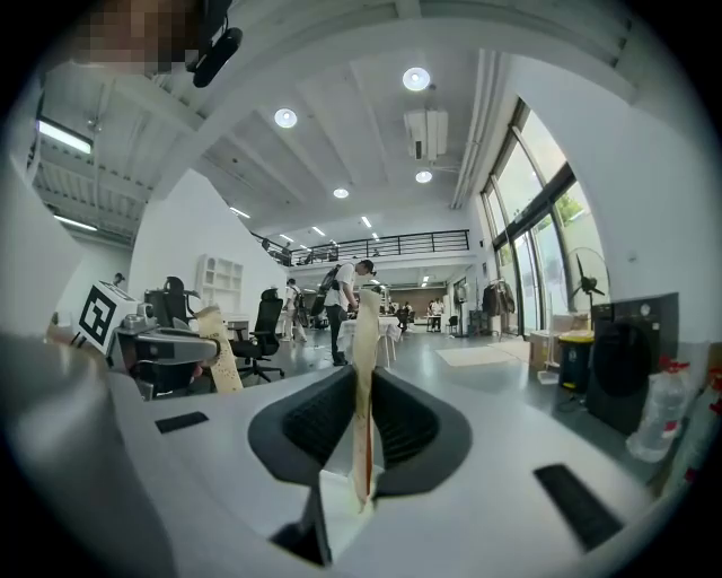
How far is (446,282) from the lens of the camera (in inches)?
265.25

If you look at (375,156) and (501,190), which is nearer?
(501,190)

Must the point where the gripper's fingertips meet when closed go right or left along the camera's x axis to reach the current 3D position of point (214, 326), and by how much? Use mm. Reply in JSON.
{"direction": "left", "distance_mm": 189}

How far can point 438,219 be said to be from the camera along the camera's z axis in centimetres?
589.4

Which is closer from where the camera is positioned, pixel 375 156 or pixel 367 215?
pixel 375 156

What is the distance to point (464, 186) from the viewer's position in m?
4.493

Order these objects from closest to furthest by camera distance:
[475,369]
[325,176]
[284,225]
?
[475,369]
[325,176]
[284,225]

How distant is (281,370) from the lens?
199.5 centimetres

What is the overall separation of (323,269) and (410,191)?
4.657 metres

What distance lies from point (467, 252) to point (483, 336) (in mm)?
2829

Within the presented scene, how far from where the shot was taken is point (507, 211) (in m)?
3.233

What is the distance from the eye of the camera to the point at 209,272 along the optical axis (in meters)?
2.725

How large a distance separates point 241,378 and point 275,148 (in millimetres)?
6364

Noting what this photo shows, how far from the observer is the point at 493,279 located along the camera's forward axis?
404.8 centimetres

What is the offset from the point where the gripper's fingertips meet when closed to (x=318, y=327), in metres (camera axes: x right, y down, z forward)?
(-1.929, 1.751, 7.216)

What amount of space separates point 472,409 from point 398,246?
5665 mm

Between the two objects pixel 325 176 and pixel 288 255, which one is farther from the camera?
pixel 288 255

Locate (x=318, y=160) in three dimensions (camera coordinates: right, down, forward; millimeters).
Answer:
(-1522, -4418, 5050)

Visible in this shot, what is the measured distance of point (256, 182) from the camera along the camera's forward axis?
5.513 meters

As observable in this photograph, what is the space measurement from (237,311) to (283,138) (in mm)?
5088

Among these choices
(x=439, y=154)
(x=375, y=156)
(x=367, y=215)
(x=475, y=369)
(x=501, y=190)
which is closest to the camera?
(x=475, y=369)

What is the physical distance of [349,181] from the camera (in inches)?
238.23

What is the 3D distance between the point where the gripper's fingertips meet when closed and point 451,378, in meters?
2.274

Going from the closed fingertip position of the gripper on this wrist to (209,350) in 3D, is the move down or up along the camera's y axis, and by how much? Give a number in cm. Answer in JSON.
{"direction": "down", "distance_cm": 2.4}

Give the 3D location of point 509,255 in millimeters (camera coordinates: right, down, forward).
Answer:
(3700, -798, 3466)

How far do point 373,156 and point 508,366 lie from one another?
650.0cm

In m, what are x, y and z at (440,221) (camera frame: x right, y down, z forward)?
(2.944, -2.469, 5.854)
